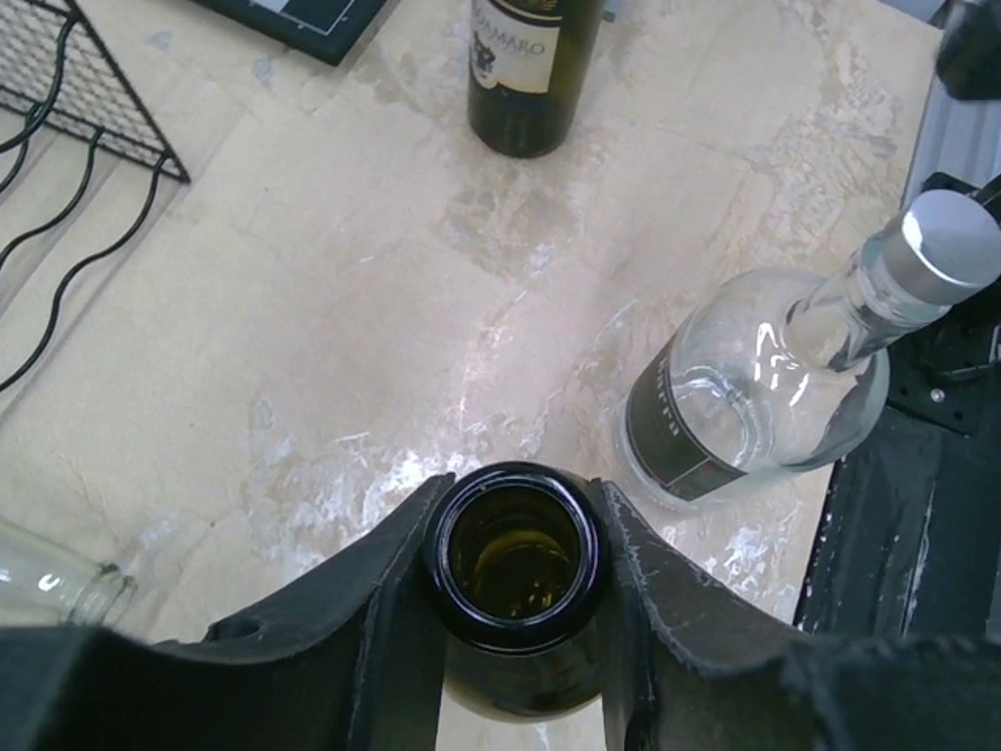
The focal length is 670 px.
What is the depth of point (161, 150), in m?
0.40
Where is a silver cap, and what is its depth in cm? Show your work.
Position in the image: (942, 241)
Edge pixels: (902, 289), (986, 210)
Size in the image = sqrt((986 - 902)^2 + (289 - 210)^2) = 115 px
Physical size ≈ 3.4 cm
Depth = focal length * physical size / size in the image = 670 * 3.4 / 115 = 19.8 cm
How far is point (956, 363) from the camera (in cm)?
44.8
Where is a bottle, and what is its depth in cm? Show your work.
Position in the image: (754, 406)
Edge pixels: (772, 269), (852, 448)
Size in the image = sqrt((852 - 772)^2 + (448 - 269)^2) = 196 px
Physical size ≈ 8.2 cm
Depth = focal length * physical size / size in the image = 670 * 8.2 / 196 = 28.0 cm
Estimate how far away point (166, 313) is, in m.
0.39
